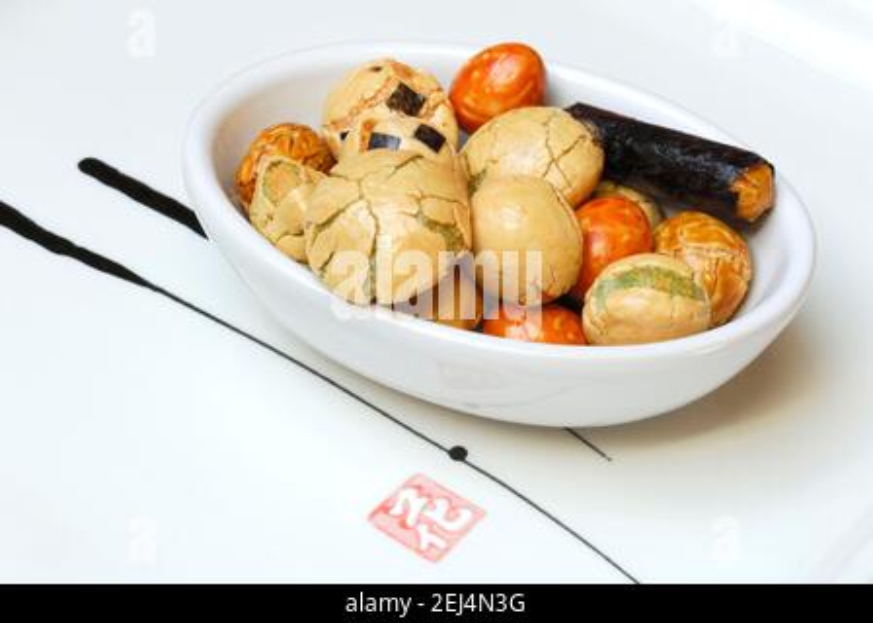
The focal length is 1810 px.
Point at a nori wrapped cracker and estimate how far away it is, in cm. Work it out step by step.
Pixel: (683, 166)
Edge pixels: (568, 111), (772, 201)
Size in the image = √((772 − 568)² + (201 − 111)²) = 223 px
Actual size ≈ 4.6 cm
Distance = focal length × actual size ÷ size in the image = 1810 × 4.6 ÷ 223 = 37.3 cm
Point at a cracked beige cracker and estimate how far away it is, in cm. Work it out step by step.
Pixel: (386, 226)
Edge pixels: (310, 261), (464, 189)
Size in the image = √((464 − 310)² + (261 − 189)²) = 170 px
Actual size ≈ 3.1 cm
Distance = focal length × actual size ÷ size in the image = 1810 × 3.1 ÷ 170 = 33.0 cm
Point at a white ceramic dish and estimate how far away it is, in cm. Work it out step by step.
Pixel: (476, 353)
Edge pixels: (184, 166), (751, 359)
Size in the image = √((751 − 184)² + (359 − 166)²) = 599 px
Actual size ≈ 11.1 cm
Distance = focal length × actual size ÷ size in the image = 1810 × 11.1 ÷ 599 = 33.5 cm
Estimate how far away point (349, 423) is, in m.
0.36
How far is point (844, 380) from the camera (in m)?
0.37
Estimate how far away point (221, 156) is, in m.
0.37
